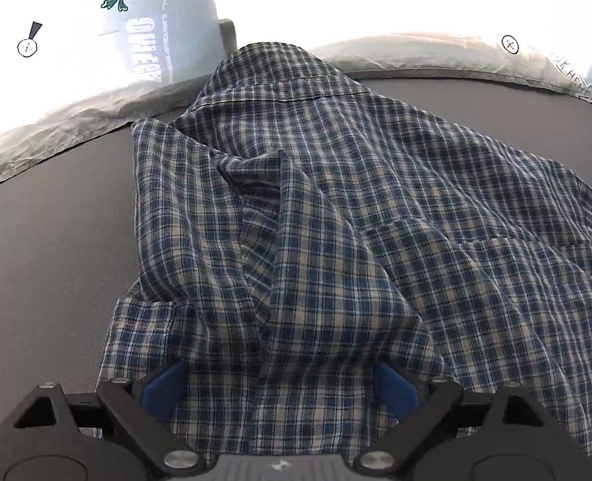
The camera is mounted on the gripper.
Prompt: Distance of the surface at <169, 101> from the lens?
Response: 33.3 cm or so.

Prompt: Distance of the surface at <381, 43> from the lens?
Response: 32.0 cm or so.

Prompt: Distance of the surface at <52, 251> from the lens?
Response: 22.4 cm or so.

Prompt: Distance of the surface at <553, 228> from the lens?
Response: 19.3 cm or so.

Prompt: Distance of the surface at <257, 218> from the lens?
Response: 18.4 cm or so.

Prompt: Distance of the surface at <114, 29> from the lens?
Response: 25.6 cm or so.

